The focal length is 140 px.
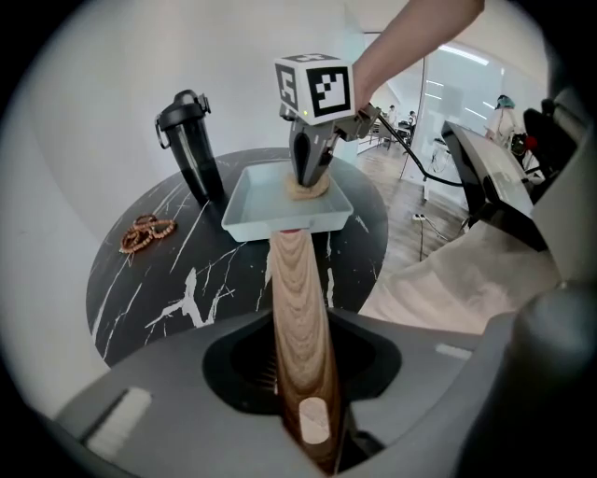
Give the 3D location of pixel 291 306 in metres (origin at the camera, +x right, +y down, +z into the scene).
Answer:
(-0.004, 0.042, 0.081)

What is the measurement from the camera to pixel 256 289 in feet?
0.452

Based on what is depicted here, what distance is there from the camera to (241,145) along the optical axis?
0.818m

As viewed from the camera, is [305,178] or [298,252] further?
[305,178]

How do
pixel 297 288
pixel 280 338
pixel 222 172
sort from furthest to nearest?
pixel 222 172, pixel 297 288, pixel 280 338

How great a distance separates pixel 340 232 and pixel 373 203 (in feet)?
0.360

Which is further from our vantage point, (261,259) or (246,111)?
(246,111)

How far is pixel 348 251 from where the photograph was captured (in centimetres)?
16.5

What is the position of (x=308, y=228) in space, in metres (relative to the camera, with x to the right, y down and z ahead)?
(0.012, -0.012, 0.173)

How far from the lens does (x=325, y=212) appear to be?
213mm

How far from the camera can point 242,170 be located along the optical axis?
1.252ft

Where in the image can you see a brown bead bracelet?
[147,232]

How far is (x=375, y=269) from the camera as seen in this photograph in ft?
0.482

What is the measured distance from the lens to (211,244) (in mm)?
184

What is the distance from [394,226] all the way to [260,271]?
128.8 cm

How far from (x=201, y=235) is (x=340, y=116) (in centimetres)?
25.2

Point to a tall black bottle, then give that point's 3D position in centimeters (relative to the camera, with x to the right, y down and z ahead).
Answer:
[191,145], at (-19.0, -16.5, 18.8)

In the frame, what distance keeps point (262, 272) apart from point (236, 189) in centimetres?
14.7

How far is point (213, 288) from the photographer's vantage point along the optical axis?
0.452 feet
